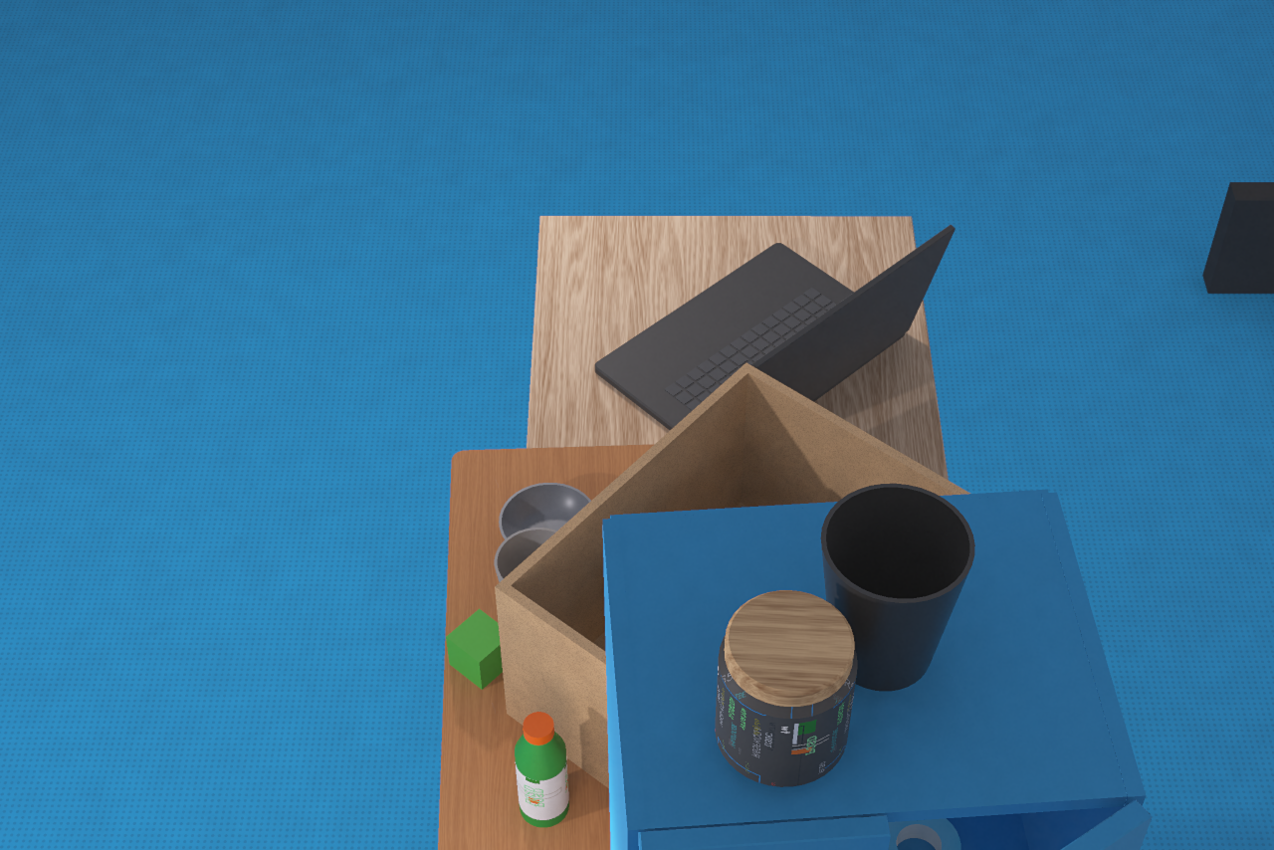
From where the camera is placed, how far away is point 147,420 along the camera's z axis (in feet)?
11.555

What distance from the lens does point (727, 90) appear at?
4183mm

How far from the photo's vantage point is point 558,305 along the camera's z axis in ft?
8.038

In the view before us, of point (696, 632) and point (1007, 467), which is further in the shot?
point (1007, 467)

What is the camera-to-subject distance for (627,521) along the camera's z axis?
1262 mm

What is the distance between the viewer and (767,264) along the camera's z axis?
2482 millimetres

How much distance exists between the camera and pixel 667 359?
2365 millimetres

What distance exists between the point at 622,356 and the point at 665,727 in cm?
124.5

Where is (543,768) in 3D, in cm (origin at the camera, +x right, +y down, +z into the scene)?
(-9.1, 33.5, 185.6)

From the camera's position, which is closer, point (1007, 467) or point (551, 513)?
point (551, 513)

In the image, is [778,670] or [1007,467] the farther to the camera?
[1007,467]

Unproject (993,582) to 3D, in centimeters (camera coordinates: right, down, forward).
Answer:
(23.0, 10.1, 122.6)

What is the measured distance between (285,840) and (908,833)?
176.1cm

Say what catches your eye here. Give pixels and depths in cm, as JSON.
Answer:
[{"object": "bottle", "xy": [541, 772], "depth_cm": 185.8}, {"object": "cube", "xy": [476, 649], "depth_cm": 202.2}]

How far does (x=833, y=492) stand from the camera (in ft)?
6.837

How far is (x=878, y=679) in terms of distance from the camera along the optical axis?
3.800 feet

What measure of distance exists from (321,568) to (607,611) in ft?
6.866

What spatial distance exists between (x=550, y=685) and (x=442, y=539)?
1.441 metres
